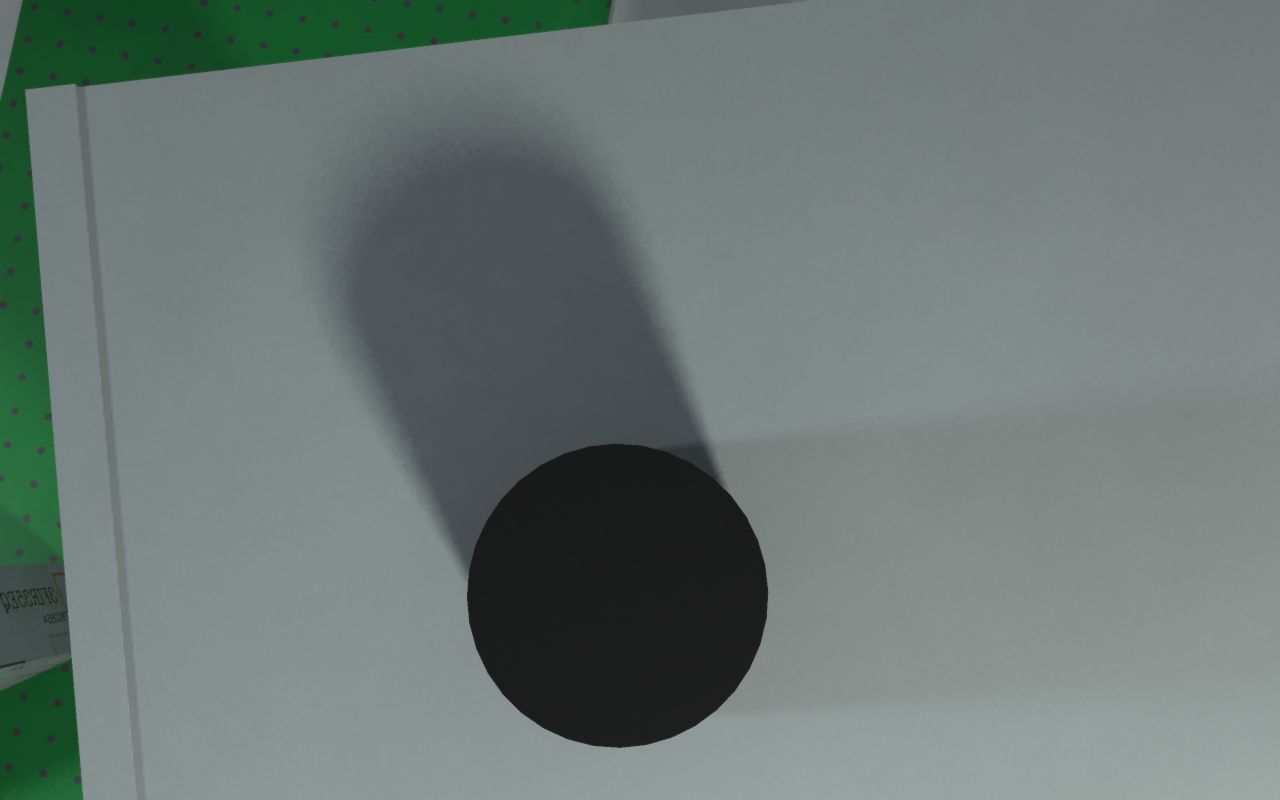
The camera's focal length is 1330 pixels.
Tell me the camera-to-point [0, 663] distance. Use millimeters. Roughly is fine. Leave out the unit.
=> 464
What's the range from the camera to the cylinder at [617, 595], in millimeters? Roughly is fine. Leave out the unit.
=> 206
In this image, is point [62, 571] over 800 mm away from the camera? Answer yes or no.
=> no
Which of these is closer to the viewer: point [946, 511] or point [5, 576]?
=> point [946, 511]
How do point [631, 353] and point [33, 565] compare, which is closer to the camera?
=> point [631, 353]
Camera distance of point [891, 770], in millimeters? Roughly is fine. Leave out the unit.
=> 231
